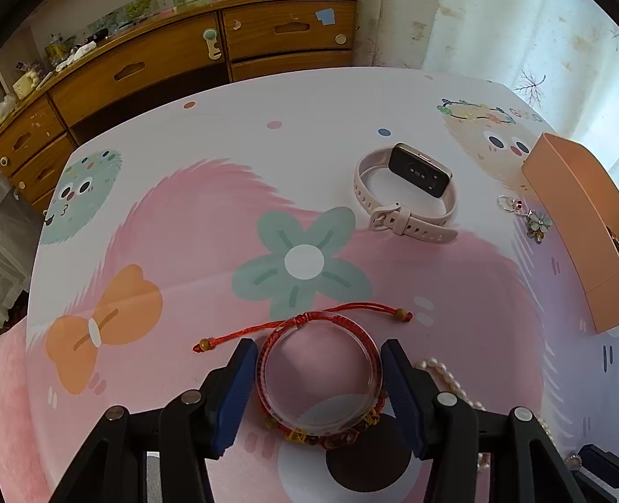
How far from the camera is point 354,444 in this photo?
10.0 centimetres

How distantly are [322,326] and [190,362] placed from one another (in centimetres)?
7.0

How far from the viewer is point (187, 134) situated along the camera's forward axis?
0.210m

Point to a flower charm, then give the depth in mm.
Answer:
(538, 223), 151 mm

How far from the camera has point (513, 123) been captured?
0.803 feet

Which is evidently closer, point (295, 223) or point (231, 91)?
point (295, 223)

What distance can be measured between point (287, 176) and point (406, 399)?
0.150 m

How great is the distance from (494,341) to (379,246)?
0.290 ft

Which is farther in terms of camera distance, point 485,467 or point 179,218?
point 179,218

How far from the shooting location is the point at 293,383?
11.5cm

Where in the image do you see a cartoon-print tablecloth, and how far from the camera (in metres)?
(211, 208), 0.166 metres

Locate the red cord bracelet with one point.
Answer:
[319,375]

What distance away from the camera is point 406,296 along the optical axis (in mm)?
136

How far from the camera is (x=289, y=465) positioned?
0.313ft

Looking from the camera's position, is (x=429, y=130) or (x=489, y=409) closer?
(x=489, y=409)

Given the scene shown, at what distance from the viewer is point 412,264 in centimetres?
14.6

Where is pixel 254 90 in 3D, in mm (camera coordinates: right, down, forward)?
(-57, -170, 246)

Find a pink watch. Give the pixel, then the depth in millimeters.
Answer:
[405, 194], 171 millimeters

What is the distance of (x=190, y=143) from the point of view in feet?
0.666

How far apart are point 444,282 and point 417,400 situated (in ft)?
0.292

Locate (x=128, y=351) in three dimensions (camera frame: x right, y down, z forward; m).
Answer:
(-0.102, 0.053, 0.121)
